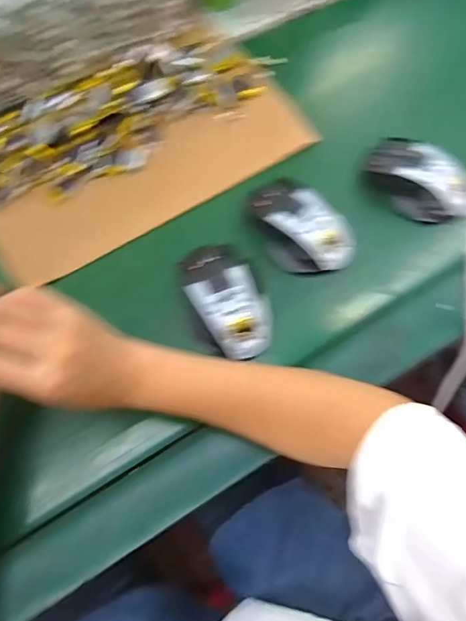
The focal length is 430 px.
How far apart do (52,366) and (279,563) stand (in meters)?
0.311

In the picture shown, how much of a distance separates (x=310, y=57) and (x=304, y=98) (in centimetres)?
5.6

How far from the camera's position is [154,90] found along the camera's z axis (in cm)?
50.9

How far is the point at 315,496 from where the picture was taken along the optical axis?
0.445 meters

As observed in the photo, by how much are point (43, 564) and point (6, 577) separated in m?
0.032

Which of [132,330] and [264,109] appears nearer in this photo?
[132,330]

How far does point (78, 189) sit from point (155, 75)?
0.172 meters

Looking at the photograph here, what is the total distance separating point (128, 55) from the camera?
51.1 cm

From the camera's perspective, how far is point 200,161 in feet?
1.647

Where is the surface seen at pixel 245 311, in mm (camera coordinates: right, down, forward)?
(11, 1, 389)

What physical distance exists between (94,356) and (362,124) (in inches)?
25.19

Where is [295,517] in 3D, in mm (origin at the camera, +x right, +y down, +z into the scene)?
(63, 210, 438)

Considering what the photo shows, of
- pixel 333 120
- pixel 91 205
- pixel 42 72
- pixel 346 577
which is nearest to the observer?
pixel 346 577

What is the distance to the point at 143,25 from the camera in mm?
517

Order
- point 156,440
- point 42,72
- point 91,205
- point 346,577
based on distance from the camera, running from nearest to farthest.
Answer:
1. point 156,440
2. point 346,577
3. point 91,205
4. point 42,72

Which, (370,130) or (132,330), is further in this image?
(370,130)

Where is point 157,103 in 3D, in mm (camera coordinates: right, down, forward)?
(-90, -245, 504)

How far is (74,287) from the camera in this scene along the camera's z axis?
0.427m

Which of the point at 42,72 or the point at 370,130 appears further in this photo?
the point at 370,130

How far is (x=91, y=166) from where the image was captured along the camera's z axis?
0.480 metres

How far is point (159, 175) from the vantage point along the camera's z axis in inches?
19.44

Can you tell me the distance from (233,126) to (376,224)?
0.206 meters

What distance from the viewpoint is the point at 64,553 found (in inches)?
12.79
